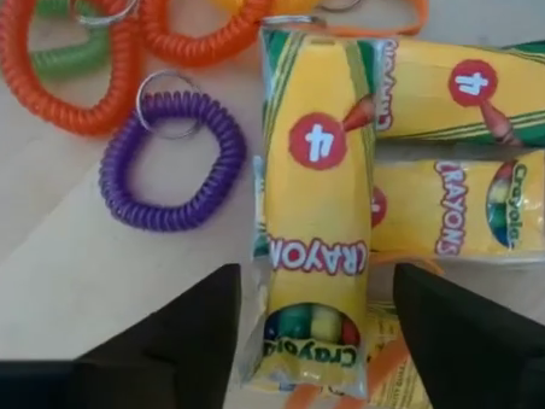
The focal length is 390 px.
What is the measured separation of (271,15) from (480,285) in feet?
0.394

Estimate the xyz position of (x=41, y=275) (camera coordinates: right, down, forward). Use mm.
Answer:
(-86, 27, 147)

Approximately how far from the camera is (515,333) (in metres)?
0.064

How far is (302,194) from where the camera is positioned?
9.7 cm

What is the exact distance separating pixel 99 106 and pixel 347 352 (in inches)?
4.55

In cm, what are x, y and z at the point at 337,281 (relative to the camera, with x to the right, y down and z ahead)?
(1.5, 1.8, 9.3)

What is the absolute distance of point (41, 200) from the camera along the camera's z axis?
148 millimetres

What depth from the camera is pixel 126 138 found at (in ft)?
0.461

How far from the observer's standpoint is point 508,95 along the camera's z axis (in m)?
0.123

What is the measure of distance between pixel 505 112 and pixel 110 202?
0.452 feet

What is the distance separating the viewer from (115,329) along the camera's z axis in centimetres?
14.5

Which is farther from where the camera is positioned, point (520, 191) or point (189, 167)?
point (189, 167)

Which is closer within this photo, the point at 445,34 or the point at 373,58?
the point at 373,58

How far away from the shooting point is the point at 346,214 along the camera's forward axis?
96 mm

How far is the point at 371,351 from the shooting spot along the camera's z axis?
0.403 feet

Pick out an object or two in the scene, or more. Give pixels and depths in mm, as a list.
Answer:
- yellow crayon box [315, 204]: 96 mm

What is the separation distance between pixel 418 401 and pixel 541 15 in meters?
0.144

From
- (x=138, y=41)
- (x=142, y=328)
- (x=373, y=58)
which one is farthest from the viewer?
(x=138, y=41)
